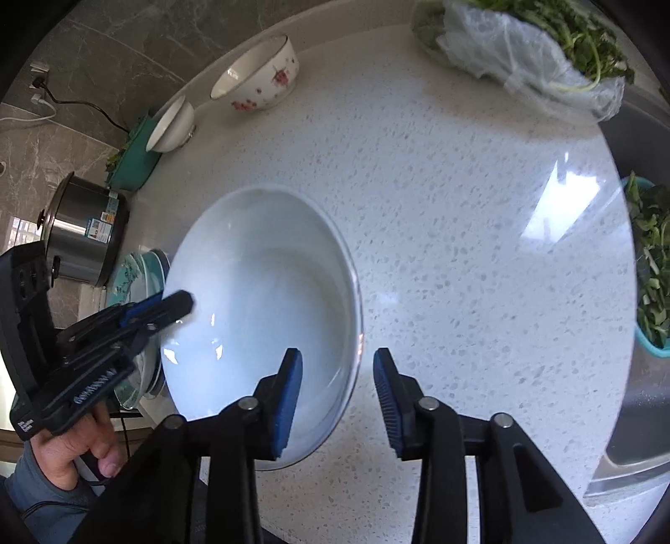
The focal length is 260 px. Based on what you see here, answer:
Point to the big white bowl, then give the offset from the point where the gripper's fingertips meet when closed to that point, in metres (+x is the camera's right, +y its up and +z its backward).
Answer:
(260, 301), offset (-0.058, 0.027, -0.060)

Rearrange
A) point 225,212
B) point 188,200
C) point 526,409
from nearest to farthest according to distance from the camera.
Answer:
point 526,409, point 225,212, point 188,200

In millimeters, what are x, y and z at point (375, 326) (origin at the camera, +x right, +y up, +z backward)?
(25, -23, -160)

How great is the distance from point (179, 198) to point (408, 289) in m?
0.346

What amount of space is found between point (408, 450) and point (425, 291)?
10.5 centimetres

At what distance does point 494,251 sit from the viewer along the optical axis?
0.135 meters

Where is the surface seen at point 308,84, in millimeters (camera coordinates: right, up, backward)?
(-32, 244, -234)

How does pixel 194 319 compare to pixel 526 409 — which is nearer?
pixel 526 409

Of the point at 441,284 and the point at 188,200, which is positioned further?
the point at 188,200

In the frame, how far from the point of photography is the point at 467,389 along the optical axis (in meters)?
0.130

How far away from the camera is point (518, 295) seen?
12.4 centimetres

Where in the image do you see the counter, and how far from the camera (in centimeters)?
[460, 209], 14.9 centimeters

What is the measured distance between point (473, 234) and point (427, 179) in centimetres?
5.1

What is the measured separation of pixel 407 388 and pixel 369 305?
3.36 inches

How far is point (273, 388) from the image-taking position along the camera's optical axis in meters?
0.084

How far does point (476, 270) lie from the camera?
13.8cm

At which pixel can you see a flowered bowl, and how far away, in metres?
(260, 75), 0.196 metres

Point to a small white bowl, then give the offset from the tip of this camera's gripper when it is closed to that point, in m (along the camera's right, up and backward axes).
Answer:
(171, 125), offset (-0.268, 0.305, -0.165)

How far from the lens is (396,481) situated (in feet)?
0.445

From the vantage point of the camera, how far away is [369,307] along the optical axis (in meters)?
0.164

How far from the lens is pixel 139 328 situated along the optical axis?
5.46 inches
